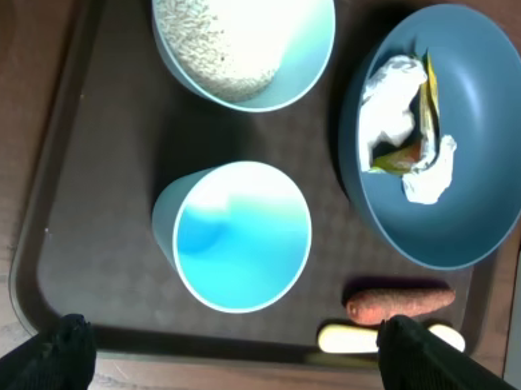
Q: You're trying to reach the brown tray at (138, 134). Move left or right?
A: Left.
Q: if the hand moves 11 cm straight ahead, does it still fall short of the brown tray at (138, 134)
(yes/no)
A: Yes.
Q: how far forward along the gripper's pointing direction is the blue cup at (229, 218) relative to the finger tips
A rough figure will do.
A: Approximately 19 cm.
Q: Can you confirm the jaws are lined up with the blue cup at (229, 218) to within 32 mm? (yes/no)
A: No.
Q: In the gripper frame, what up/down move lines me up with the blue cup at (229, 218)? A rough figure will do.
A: Down: 8 cm.
